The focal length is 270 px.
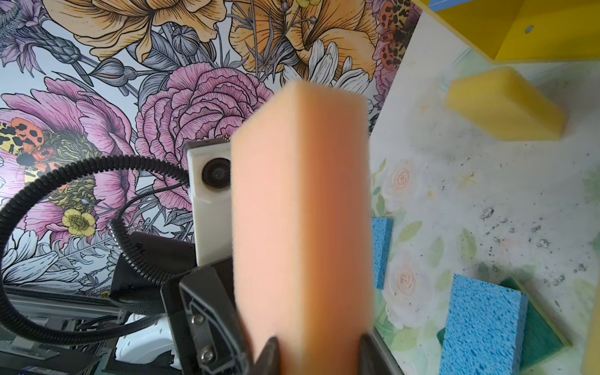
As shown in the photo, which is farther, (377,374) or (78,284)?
(78,284)

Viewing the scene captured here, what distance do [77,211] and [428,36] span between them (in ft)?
2.693

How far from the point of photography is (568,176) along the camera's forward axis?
260 mm

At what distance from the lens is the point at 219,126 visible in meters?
0.630

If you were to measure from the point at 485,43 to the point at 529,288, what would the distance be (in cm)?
30.3

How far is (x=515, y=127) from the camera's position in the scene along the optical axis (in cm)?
28.6

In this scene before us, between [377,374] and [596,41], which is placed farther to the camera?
[596,41]

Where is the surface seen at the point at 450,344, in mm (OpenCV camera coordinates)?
(172, 167, 290)

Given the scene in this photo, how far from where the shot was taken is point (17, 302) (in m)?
0.628

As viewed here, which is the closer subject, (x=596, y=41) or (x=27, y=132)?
(x=596, y=41)

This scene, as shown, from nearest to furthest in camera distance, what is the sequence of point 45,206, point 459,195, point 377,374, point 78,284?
point 377,374 → point 459,195 → point 45,206 → point 78,284

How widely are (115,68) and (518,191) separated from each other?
0.700 m

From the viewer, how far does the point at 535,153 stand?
11.65 inches

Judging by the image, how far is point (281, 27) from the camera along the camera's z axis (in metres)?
0.599

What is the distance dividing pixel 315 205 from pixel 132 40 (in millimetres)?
627

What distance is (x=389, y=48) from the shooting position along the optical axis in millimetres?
662

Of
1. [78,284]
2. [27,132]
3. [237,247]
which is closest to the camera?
[237,247]

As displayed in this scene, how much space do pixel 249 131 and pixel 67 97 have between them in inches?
24.40

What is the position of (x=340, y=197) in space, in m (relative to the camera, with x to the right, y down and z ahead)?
(0.014, 0.004, 0.088)

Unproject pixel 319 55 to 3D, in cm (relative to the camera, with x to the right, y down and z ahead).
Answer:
(4.8, -28.3, 63.2)

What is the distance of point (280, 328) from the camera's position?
0.092 metres

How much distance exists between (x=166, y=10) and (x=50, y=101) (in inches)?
10.66

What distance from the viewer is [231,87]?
2.009 feet
